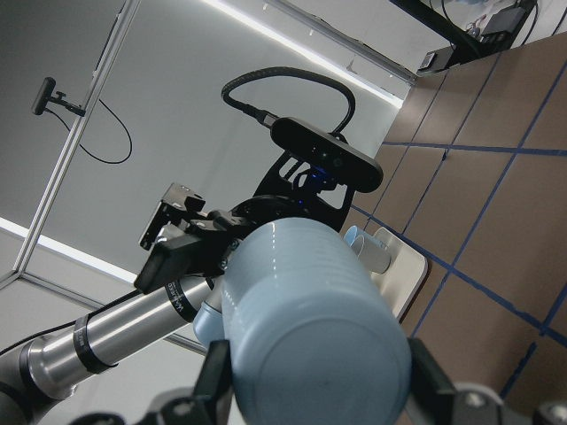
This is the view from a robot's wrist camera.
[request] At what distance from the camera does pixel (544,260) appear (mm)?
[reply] 565 mm
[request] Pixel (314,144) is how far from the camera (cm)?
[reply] 27.8 cm
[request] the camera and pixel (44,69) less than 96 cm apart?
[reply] no
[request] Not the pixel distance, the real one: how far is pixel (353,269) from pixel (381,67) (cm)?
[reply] 136.7 cm
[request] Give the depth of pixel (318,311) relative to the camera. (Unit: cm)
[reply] 13.1 cm
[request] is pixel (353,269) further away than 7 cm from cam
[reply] yes
